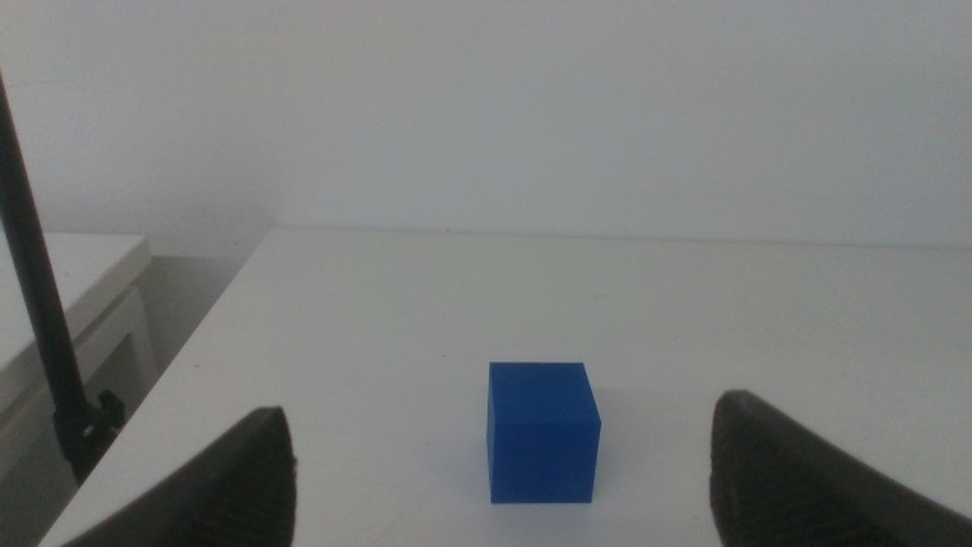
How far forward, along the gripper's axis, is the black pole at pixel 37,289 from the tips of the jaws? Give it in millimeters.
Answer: Approx. 308 mm
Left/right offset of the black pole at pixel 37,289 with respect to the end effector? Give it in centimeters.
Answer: Left by 28.8 cm
